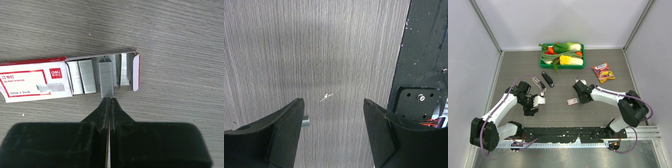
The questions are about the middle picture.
left shift needed to align gripper with the silver screw at [421, 98]?
no
sideways move needed to align with the black block at [414, 105]? Give it in cm. Roughly is fine.
right: 13
Tool tip moves 10 centimeters along its heading. Still short of the silver screw at [421, 98] afterwards?
no
